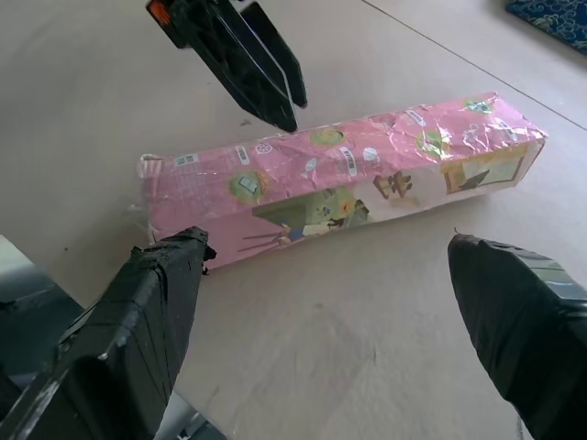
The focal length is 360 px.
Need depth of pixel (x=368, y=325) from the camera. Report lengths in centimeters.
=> The distance between the lens and pixel (x=368, y=325) is 24.5 centimeters.
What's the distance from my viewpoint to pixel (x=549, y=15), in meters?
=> Pixel (x=549, y=15) appears at a camera distance of 0.390 meters.
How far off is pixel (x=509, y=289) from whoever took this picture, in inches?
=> Pixel (x=509, y=289) sits 2.9 inches from the camera.
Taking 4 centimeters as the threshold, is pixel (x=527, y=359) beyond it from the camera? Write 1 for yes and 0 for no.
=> 1
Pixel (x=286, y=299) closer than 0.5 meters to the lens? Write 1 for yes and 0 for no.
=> 1
